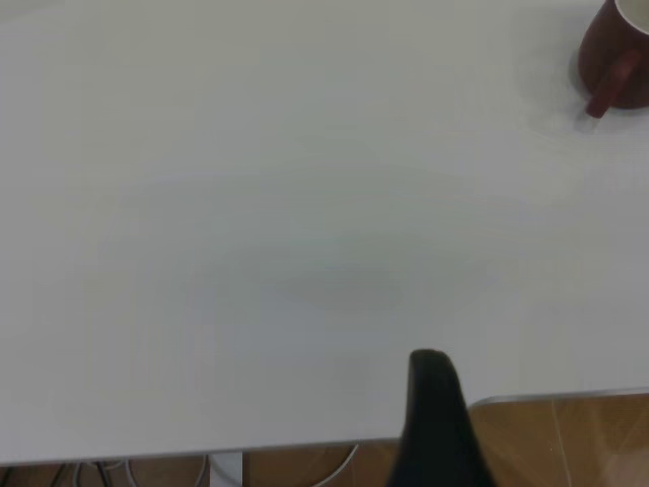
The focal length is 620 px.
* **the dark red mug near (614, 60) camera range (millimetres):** 511
